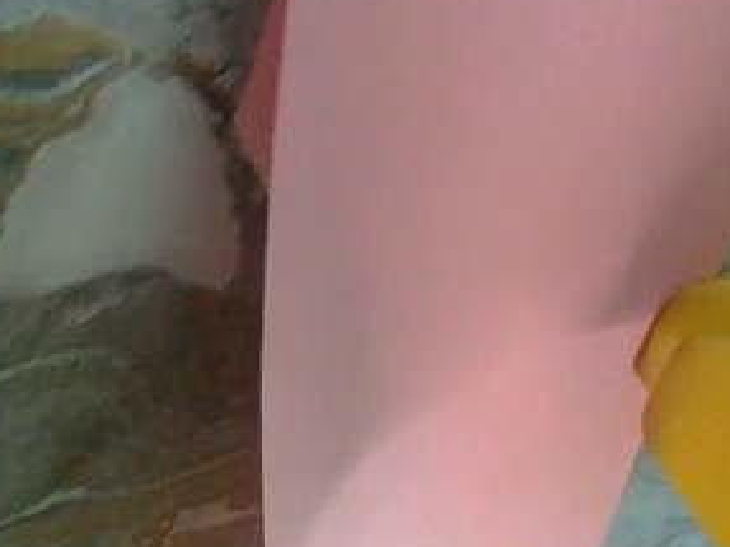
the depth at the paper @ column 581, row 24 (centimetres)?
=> Roughly 9.9 centimetres.
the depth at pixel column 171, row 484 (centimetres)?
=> Roughly 9.2 centimetres.
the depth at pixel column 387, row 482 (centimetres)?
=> Roughly 11.3 centimetres.
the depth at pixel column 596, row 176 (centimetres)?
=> Roughly 11.4 centimetres.
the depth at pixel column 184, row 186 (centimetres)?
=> Roughly 7.7 centimetres.
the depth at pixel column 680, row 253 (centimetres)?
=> Roughly 13.7 centimetres.
